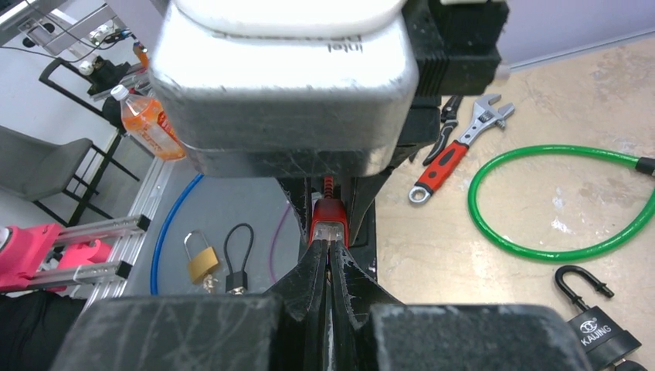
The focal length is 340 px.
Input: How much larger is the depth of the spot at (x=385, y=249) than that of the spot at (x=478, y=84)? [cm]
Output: 44.6
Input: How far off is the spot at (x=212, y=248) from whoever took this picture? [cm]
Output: 60.8
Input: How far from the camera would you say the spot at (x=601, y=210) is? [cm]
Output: 42.9
